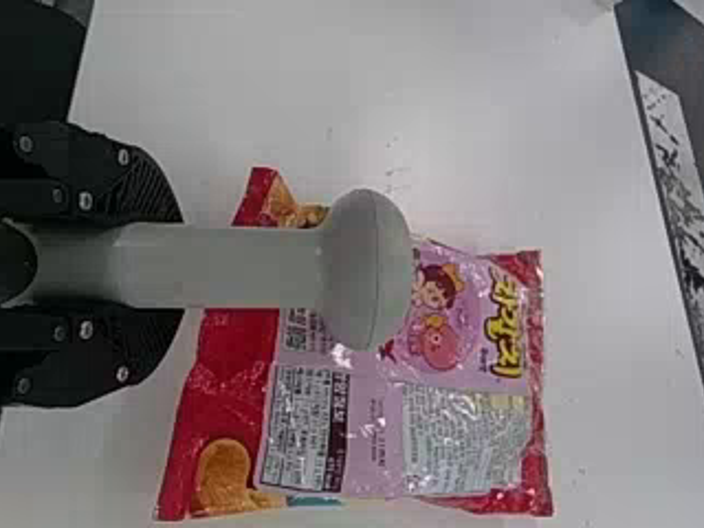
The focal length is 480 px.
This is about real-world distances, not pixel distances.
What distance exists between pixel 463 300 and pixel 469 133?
0.20 m

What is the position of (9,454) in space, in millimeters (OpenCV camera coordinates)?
(-148, 83, 199)

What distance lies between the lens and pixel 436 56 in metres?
0.43

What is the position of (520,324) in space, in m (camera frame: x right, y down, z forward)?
(0.108, 0.039, 0.312)

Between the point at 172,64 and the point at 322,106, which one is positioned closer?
the point at 172,64

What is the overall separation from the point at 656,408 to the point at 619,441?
0.230 ft

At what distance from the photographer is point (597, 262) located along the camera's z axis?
469mm

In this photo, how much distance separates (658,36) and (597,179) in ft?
9.85

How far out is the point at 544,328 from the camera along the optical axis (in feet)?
1.32

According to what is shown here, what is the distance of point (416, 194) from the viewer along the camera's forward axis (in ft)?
1.22

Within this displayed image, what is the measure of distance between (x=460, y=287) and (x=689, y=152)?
2902mm

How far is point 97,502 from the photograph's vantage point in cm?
20.9

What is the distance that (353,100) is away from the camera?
0.36 metres

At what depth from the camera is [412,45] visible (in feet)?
1.38

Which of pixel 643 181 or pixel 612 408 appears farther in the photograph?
pixel 643 181

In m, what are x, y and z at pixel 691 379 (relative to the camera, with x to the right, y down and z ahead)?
(0.341, 0.116, 0.493)

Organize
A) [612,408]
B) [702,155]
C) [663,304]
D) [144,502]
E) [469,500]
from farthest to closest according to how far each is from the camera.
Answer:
[702,155], [663,304], [612,408], [469,500], [144,502]

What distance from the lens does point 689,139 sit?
8.578ft

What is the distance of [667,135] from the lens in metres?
2.49

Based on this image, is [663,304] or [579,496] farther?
[663,304]

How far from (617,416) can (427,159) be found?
0.27 meters

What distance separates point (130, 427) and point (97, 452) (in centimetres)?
1.7

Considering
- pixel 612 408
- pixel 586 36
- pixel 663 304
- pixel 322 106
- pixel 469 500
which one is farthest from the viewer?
pixel 586 36
